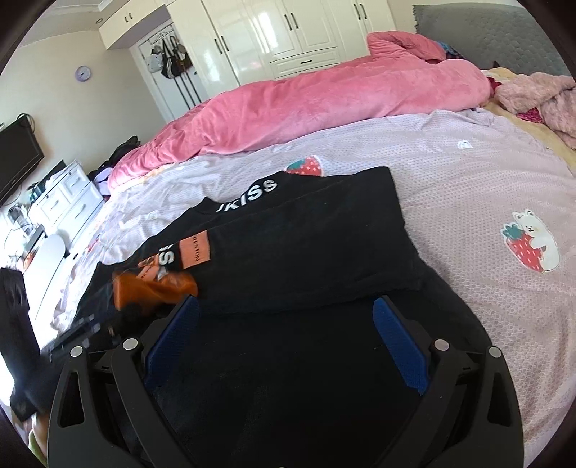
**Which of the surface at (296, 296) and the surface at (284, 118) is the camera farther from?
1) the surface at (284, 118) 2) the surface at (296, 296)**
1)

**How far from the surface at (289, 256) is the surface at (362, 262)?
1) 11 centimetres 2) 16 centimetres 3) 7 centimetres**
3)

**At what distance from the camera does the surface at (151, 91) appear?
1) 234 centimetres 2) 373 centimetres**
1)

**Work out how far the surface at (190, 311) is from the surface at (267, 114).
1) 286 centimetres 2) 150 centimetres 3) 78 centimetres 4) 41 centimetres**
4)

